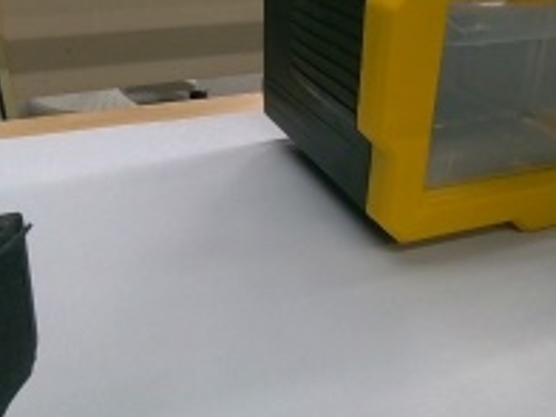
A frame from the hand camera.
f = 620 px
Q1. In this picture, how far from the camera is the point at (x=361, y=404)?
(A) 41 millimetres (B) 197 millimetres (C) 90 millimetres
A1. (B)

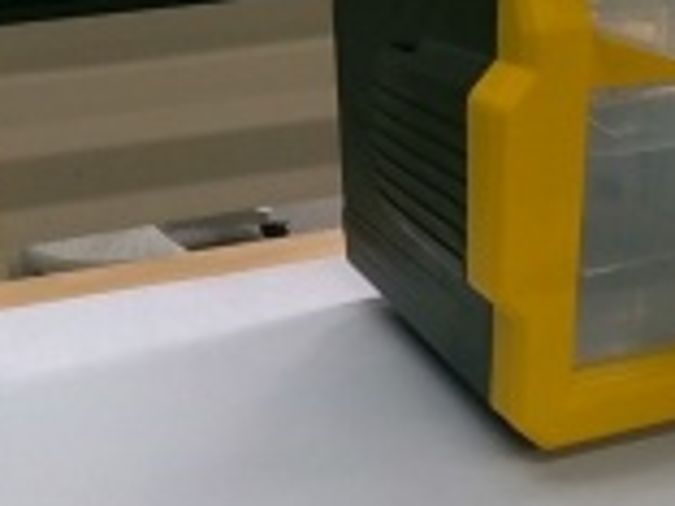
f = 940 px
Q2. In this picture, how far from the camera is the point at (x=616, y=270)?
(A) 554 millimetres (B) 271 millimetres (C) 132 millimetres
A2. (B)

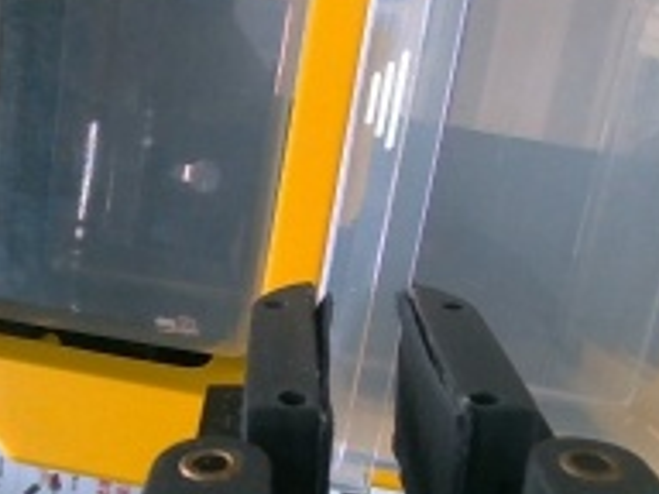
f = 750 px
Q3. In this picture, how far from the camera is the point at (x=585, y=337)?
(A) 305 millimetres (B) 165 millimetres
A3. (B)

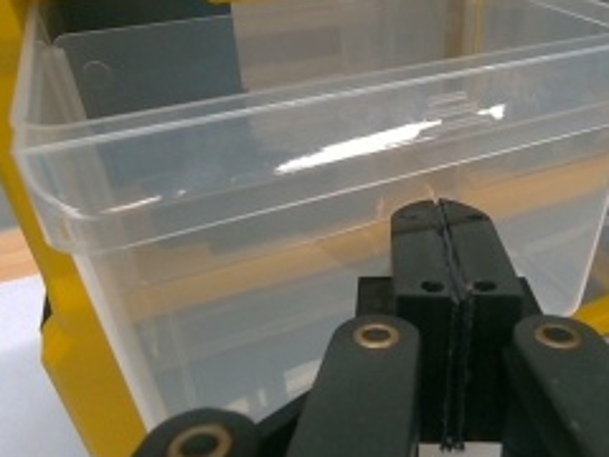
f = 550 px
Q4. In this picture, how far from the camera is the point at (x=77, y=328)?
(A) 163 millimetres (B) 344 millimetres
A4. (A)

